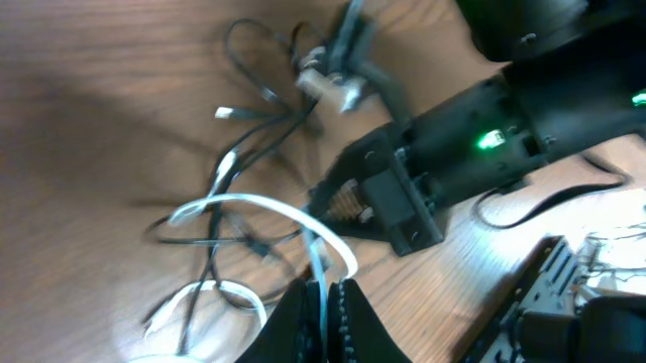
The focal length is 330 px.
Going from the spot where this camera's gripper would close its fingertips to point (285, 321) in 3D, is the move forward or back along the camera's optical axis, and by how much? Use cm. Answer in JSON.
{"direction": "back", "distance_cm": 2.8}

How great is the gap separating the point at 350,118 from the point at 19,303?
0.319m

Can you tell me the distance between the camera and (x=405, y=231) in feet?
0.535

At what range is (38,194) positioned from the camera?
222 mm

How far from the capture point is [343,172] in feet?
0.644

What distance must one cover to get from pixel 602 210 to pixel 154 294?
786 millimetres

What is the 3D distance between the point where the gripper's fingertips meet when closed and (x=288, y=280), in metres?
0.210

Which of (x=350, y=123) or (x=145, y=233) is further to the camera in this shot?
(x=350, y=123)

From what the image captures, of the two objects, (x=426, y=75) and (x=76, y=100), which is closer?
(x=76, y=100)

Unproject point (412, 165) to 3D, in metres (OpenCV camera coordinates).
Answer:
(0.046, -0.009, 0.175)

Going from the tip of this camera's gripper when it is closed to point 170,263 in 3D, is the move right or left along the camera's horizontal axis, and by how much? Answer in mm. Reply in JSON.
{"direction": "left", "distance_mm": 119}

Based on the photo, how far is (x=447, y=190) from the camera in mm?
174

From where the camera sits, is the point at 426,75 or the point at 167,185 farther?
the point at 426,75

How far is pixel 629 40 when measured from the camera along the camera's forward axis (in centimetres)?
12.7

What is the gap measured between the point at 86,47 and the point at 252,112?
0.459 ft

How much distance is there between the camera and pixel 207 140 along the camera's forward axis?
0.289 meters

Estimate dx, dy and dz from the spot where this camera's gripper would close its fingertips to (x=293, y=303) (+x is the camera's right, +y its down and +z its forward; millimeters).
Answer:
(-7, -6, -19)

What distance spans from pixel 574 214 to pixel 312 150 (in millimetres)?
534

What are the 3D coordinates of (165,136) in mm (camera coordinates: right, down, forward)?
(-134, -38, 273)

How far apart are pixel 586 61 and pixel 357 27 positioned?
0.107 metres

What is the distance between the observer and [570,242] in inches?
21.87

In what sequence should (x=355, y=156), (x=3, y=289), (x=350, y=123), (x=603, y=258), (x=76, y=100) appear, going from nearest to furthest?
(x=355, y=156) → (x=3, y=289) → (x=76, y=100) → (x=350, y=123) → (x=603, y=258)

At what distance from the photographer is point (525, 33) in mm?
131

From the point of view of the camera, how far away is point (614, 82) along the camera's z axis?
13.2cm

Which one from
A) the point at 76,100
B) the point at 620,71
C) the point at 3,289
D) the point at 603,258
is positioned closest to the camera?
the point at 620,71

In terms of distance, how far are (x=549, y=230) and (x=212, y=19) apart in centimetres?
57.6

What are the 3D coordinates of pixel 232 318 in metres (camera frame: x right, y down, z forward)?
(-0.075, 0.111, 0.265)
